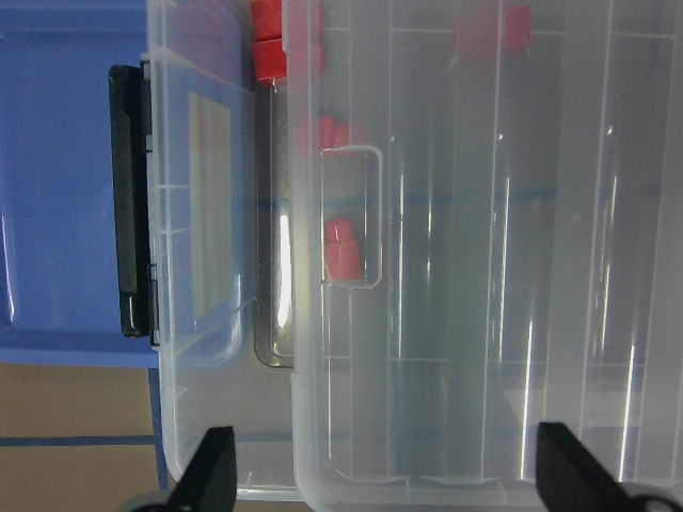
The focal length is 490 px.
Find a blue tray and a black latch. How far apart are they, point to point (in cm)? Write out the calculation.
Blue tray: pixel (60, 47), depth ≈ 44.6 cm
Black latch: pixel (129, 80), depth ≈ 30.8 cm
Gap across the image ≈ 14.8 cm
Depth gap = 44.6 − 30.8 = 13.8 cm
Total distance = √(gap across the image² + depth gap²) = √(14.8² + 13.8²) = 20.2 cm
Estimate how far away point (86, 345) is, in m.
0.477
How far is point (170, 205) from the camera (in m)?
0.299
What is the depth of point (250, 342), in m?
0.479
